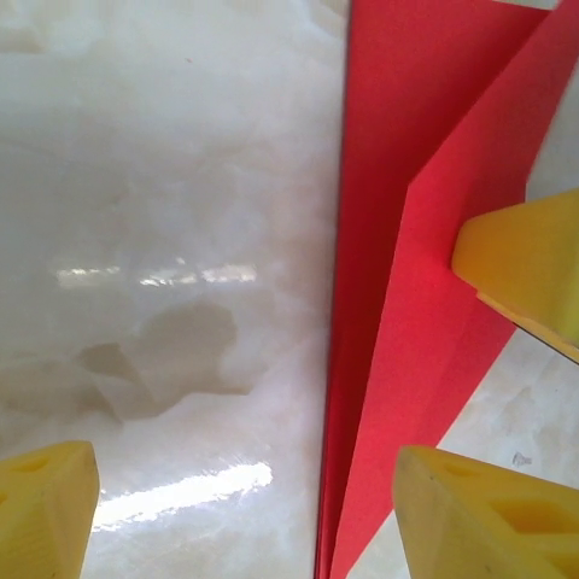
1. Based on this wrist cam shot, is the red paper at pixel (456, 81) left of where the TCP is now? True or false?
false
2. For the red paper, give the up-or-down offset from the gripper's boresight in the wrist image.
up by 2.6 inches
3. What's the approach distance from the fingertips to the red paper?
4.0 inches
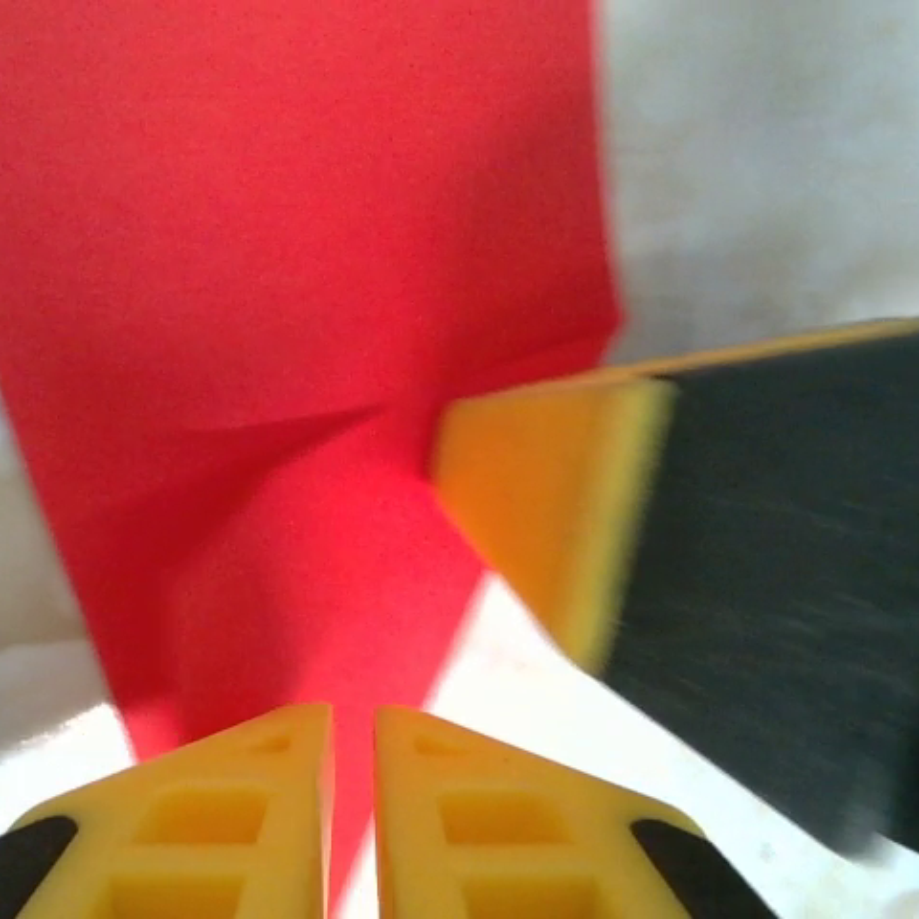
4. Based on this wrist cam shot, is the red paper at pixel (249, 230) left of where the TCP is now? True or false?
true
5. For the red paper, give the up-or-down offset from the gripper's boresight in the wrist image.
up by 2.2 inches
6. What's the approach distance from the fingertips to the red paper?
1.2 inches
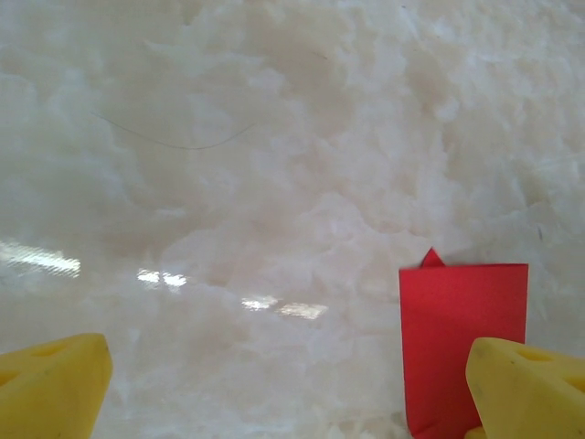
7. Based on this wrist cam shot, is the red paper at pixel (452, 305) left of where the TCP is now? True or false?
false
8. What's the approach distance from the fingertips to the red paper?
4.6 inches
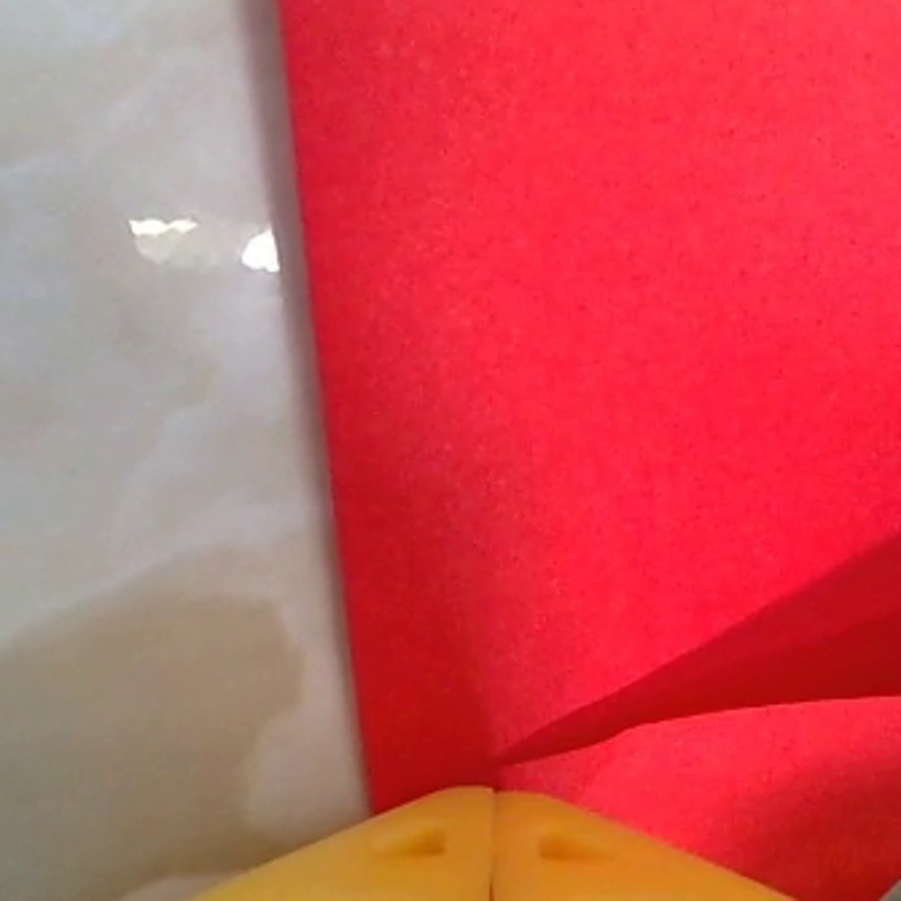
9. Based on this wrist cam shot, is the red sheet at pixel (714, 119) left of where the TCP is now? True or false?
false
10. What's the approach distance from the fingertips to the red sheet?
0.8 inches
